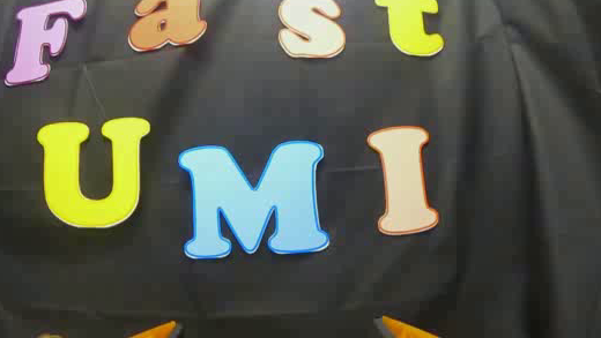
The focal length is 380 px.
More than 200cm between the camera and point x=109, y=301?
No.
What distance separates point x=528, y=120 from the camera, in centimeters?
94.1cm.
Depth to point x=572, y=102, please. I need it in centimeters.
82.5cm.
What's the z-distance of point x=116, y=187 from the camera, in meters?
0.879m.
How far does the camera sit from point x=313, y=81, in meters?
0.991m.
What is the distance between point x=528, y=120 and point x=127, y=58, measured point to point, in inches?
46.2in.
